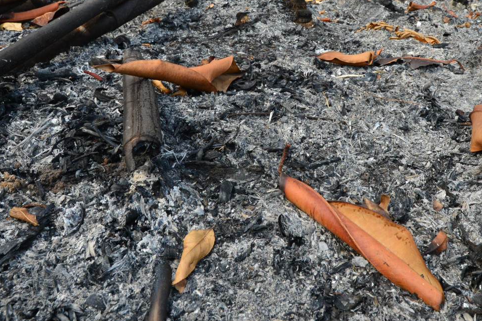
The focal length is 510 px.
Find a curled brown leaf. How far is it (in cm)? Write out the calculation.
Location: (371, 241)
Opposite edges: (282, 174), (443, 293)
Size in pixels = sqrt((443 - 282)**2 + (293 - 174)**2) = 200 px
Real size ~ 16.0 cm
Depth = focal length * real size / size in pixels = 510 * 16.0 / 200 = 40.8 cm
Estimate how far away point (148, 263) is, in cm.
39.0
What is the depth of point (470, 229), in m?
0.430
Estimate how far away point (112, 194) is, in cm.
43.2
